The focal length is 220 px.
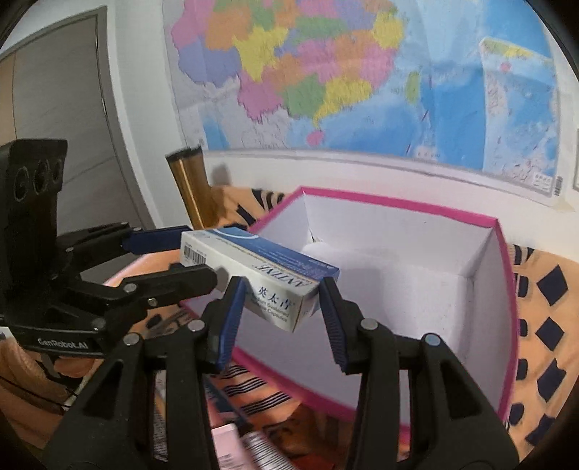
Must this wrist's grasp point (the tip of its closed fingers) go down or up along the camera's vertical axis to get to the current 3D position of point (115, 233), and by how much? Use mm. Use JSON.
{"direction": "up", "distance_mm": 31}

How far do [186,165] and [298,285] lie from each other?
1.341 ft

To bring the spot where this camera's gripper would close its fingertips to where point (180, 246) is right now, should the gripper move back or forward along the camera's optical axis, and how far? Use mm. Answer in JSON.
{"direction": "forward", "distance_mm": 38}

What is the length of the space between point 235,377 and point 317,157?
356mm

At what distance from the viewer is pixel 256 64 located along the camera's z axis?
34.2 centimetres

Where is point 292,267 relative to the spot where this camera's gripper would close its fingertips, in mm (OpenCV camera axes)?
(6, -12, 3)

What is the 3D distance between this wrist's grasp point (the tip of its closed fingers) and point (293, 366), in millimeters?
139

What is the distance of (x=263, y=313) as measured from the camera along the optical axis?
116 millimetres

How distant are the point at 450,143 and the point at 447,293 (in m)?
0.199

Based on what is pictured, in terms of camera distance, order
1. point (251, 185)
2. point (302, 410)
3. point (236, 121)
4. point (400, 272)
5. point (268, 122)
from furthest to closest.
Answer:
point (251, 185) → point (236, 121) → point (268, 122) → point (400, 272) → point (302, 410)

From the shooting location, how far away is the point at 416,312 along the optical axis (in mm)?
223

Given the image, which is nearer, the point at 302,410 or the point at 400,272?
the point at 302,410

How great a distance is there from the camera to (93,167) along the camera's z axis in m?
0.927

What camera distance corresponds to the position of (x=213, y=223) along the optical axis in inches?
20.73

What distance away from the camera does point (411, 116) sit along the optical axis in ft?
0.771

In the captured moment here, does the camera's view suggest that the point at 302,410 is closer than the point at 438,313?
Yes

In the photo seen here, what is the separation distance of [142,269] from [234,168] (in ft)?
1.085

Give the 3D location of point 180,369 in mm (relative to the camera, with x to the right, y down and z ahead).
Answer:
(-31, 44, 53)

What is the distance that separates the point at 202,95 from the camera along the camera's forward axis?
48.4 centimetres

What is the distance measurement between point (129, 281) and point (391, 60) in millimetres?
355

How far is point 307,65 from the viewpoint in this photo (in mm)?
288

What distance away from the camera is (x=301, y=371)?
0.656 feet

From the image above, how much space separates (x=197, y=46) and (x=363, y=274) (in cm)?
63.3

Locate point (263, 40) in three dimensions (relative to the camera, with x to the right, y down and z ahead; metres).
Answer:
(-0.032, -0.341, 0.301)

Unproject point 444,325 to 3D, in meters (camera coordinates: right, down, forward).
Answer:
(0.196, 0.118, 0.194)

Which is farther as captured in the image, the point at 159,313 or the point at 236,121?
the point at 236,121

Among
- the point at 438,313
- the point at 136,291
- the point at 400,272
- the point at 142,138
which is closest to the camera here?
the point at 136,291
